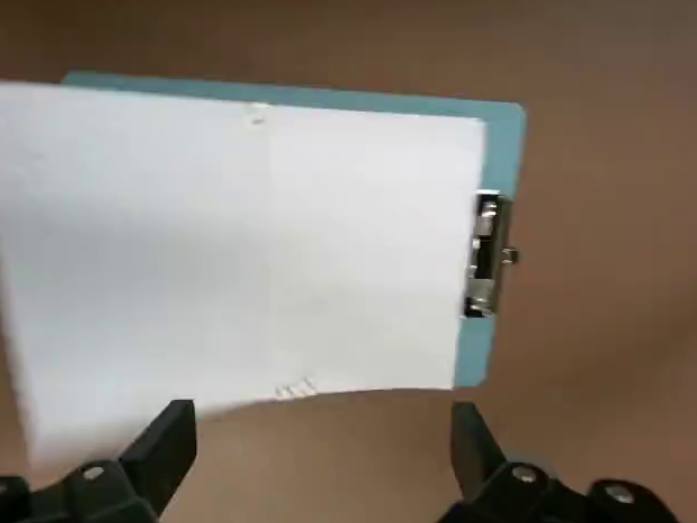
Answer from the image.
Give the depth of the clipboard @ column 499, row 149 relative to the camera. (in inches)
~12.1 in.
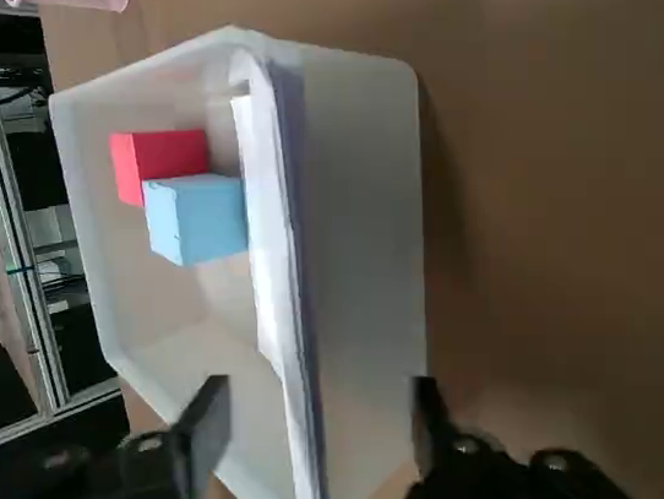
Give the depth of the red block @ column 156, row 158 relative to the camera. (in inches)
~15.5 in.
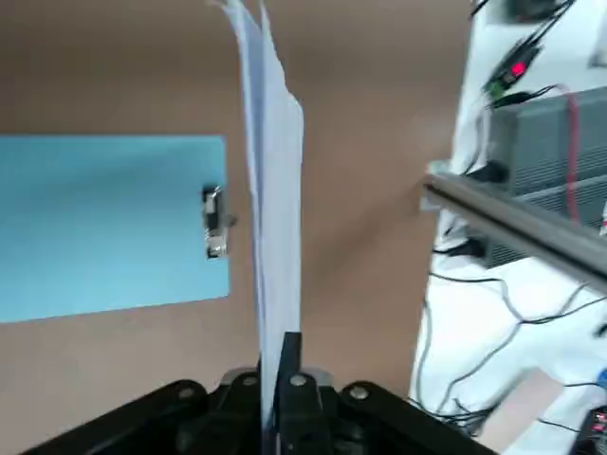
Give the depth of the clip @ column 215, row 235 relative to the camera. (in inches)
~18.3 in.
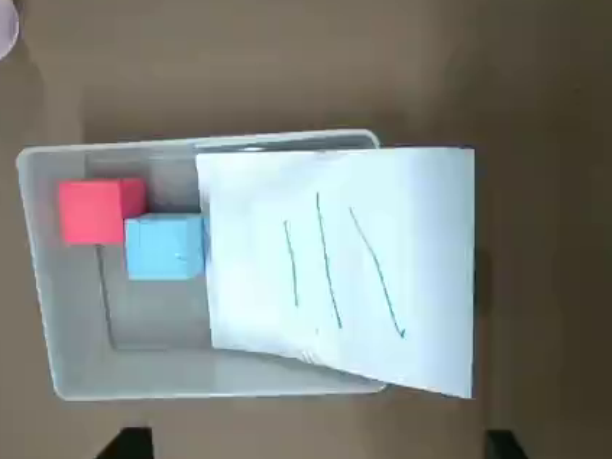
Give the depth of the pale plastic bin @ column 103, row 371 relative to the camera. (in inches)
~23.7 in.
